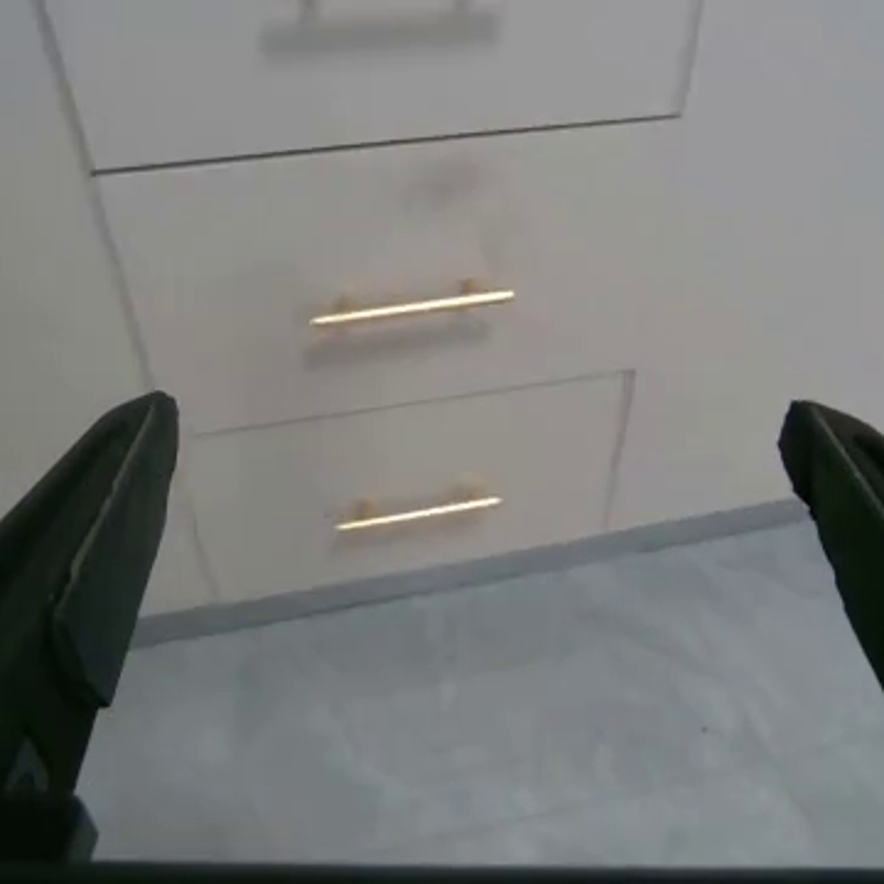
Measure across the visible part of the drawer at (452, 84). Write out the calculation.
Real span ≈ 40.6 cm
Edges: (72, 84), (683, 84)
Apparent span = 683 − 72 = 611 px
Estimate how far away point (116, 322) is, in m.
0.575
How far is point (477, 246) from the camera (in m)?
0.615
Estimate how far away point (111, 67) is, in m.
0.469
